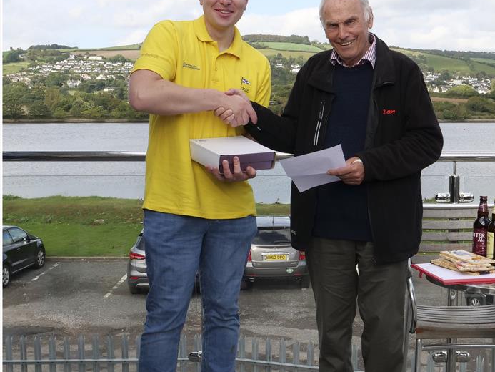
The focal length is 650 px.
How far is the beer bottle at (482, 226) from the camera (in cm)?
246.3
